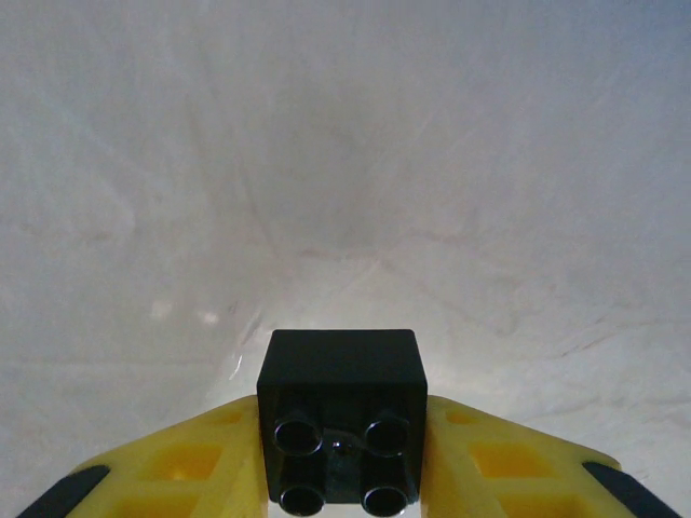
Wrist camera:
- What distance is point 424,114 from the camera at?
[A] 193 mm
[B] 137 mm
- B
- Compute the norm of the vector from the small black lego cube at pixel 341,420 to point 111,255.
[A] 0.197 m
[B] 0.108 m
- B
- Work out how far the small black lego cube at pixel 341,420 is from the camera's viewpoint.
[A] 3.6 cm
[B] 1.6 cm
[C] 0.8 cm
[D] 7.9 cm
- D
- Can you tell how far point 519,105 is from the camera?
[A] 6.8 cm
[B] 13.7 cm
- B
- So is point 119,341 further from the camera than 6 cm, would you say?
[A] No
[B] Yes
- B
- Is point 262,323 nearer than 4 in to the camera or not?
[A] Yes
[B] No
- B
